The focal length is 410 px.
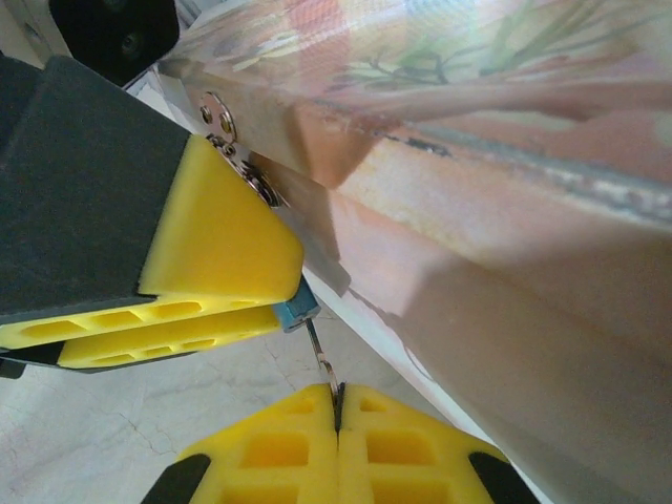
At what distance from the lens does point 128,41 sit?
0.136 meters

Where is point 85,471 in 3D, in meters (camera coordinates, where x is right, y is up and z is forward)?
(-0.156, -0.139, 0.259)

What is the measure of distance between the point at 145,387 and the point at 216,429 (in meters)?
0.078

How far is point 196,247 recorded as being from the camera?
0.078 meters

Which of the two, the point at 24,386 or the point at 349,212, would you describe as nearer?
the point at 349,212

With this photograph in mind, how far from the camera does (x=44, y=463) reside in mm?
285

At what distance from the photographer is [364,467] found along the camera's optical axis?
6.1cm

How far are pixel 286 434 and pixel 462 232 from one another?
0.046 m

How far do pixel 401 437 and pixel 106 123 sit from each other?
81 millimetres

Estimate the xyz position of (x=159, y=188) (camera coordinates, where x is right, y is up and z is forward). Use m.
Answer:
(-0.033, 0.012, 0.078)

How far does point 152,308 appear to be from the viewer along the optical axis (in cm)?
8.3

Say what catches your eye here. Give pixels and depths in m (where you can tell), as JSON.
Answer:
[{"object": "blue padlock", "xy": [296, 309], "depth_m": 0.100}, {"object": "pale counter", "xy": [84, 420], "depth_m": 0.287}, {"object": "key", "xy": [322, 355]}]

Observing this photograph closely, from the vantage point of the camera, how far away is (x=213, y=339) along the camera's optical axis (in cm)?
12.3

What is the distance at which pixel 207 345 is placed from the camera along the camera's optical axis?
124mm

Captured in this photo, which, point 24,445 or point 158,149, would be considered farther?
point 24,445

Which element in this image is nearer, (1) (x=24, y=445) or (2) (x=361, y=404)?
(2) (x=361, y=404)

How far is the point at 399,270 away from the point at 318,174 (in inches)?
0.87

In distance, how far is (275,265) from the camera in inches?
3.70
